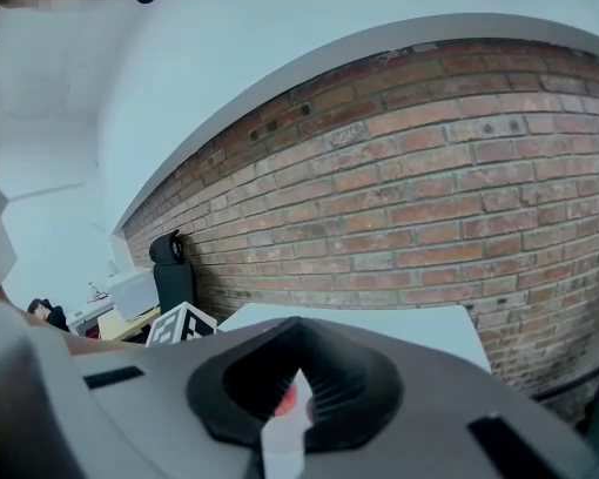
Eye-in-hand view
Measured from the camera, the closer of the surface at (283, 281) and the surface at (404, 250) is the surface at (404, 250).
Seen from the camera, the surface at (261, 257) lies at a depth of 0.646 meters.
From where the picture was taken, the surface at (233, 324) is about 0.630 meters away.
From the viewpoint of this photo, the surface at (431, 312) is 0.392 meters away.
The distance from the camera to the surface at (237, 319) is 0.657 meters.
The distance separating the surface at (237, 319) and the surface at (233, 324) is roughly 0.030 meters.
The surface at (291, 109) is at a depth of 0.441 meters.
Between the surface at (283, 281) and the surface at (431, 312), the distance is 0.478 meters.
